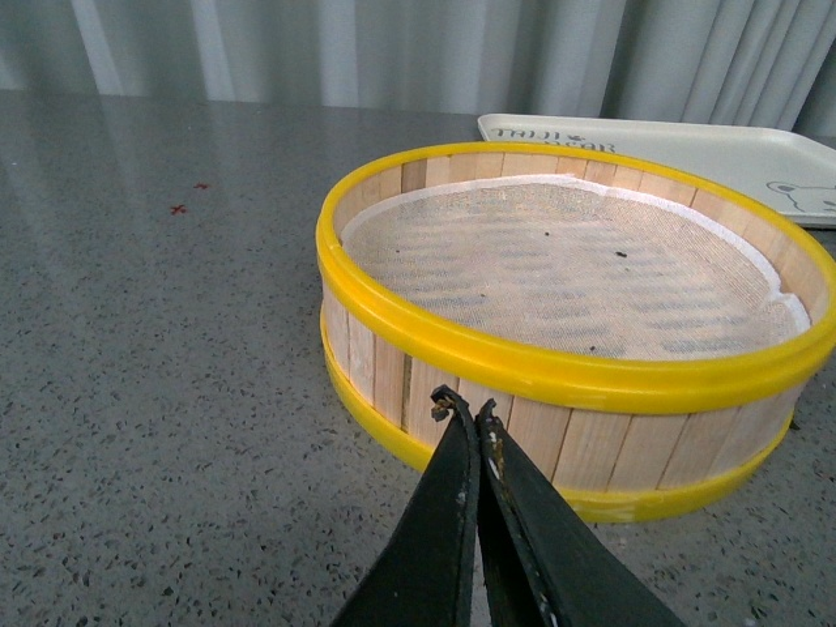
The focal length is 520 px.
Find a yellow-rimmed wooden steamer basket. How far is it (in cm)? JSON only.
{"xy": [643, 438], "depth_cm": 15.7}
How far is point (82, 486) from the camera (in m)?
0.179
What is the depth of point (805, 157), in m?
0.581
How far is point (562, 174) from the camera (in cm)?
32.4
